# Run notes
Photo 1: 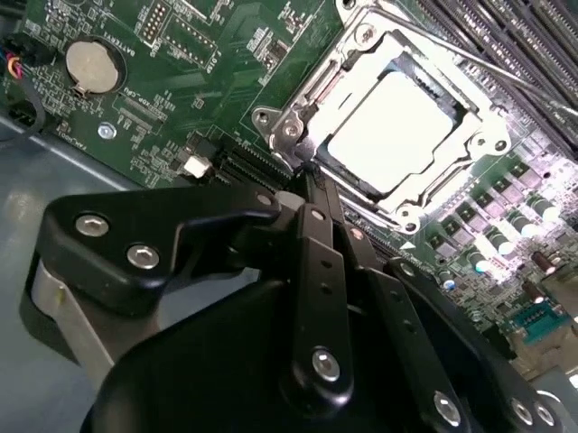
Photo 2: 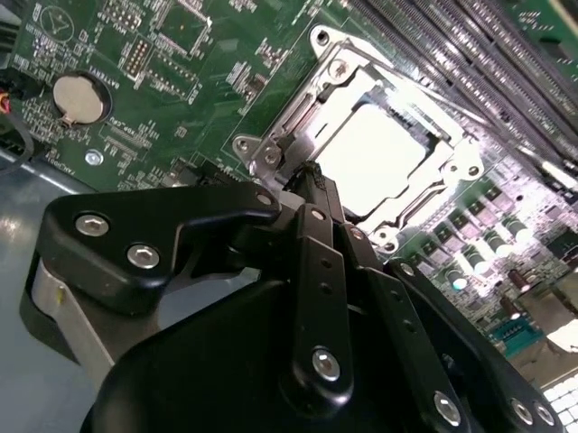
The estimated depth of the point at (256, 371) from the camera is 6.6 cm.
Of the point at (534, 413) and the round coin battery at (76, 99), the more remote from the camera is the round coin battery at (76, 99).
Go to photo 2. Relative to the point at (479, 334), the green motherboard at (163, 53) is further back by 4.2 cm.
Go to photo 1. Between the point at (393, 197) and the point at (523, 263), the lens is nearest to the point at (393, 197).
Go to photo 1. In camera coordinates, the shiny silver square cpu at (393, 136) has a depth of 15.4 cm.
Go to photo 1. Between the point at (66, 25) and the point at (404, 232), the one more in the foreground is the point at (66, 25).
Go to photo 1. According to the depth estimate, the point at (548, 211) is 17.3 cm from the camera.
